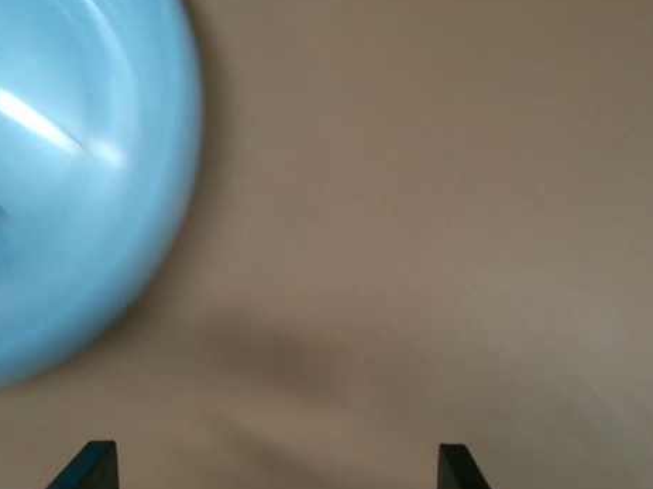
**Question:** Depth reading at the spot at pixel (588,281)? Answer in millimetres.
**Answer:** Depth: 220 millimetres.

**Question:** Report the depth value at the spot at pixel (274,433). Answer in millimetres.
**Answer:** About 214 millimetres.

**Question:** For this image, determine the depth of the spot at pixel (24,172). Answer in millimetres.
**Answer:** Roughly 204 millimetres from the viewpoint.

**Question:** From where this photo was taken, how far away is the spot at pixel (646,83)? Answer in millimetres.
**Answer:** I'd estimate 222 millimetres.

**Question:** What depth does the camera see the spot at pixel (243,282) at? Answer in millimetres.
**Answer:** I'd estimate 213 millimetres.

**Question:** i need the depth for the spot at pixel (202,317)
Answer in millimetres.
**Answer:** 213 millimetres.

